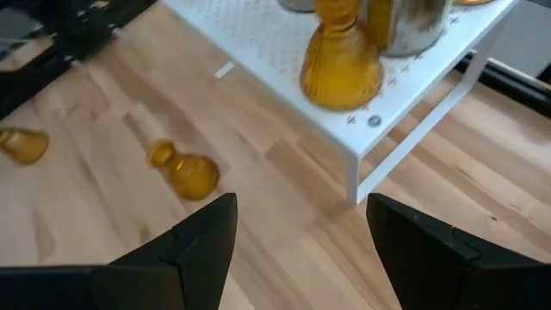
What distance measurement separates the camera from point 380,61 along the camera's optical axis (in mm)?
228

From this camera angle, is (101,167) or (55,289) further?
(101,167)

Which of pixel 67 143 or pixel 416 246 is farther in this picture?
pixel 67 143

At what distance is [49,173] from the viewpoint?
476 millimetres

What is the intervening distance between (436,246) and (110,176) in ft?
1.608

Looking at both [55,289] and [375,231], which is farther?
[375,231]

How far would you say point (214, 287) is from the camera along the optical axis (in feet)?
0.262

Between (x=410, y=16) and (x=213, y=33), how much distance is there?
0.636 ft

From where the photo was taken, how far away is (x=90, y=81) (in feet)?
1.808

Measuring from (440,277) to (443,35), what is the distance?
232mm

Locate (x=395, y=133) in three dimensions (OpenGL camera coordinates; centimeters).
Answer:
(15.2, 3.0, -37.2)

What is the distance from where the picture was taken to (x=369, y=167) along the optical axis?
361 mm

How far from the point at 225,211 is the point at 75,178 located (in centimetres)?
49.3

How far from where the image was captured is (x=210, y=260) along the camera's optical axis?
0.247ft

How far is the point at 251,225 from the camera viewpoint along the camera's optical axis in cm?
36.3

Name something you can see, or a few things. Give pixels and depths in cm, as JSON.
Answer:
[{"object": "table", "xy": [297, 232], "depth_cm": 34.6}]

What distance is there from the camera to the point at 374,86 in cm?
21.6

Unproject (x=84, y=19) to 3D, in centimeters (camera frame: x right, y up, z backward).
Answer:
(-40.1, 27.8, -56.3)
